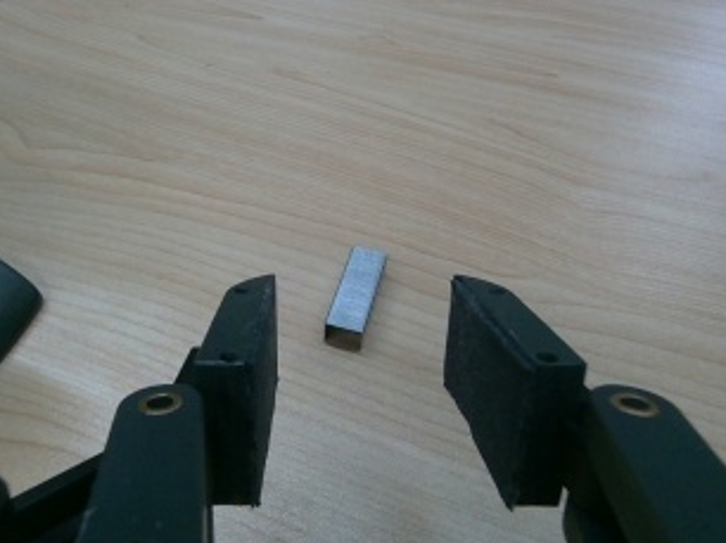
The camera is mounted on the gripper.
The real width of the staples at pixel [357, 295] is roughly 1.3 cm.
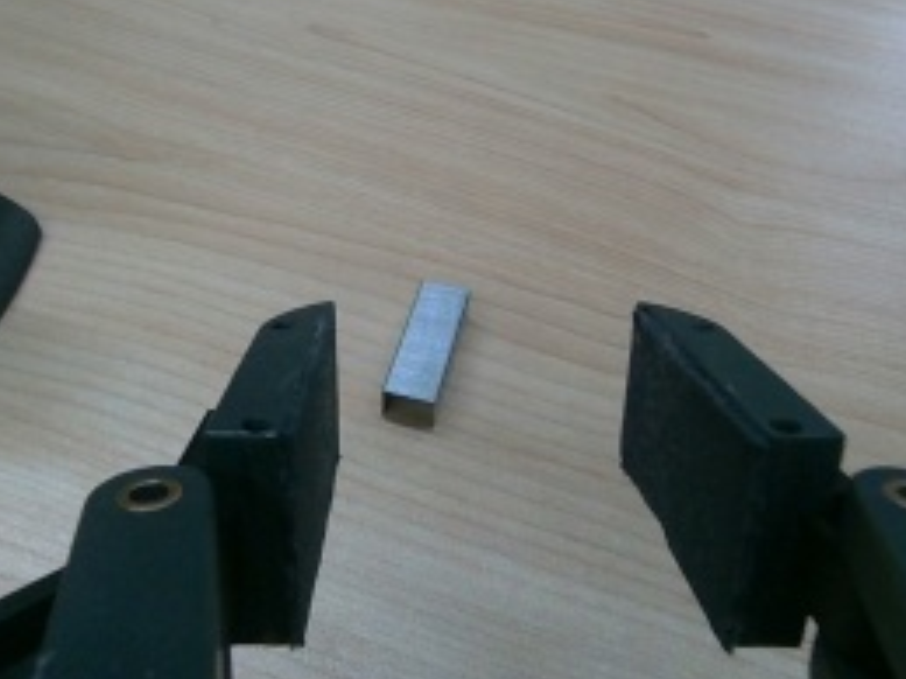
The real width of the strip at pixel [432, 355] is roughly 1.3 cm.
